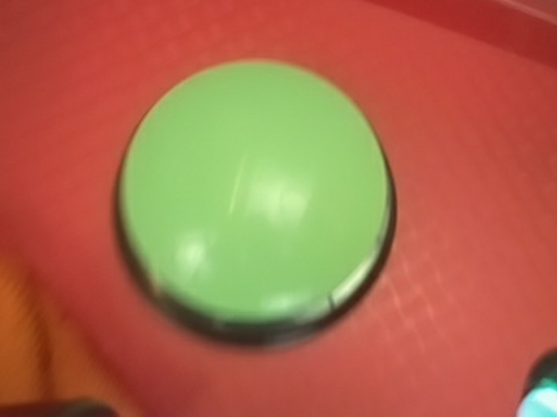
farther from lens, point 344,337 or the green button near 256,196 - point 344,337
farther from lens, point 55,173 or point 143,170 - point 55,173
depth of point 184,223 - 137 mm
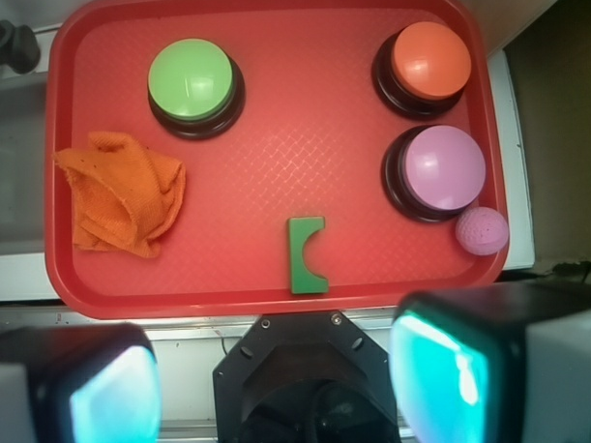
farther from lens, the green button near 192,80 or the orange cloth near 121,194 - the green button
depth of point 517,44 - 303 mm
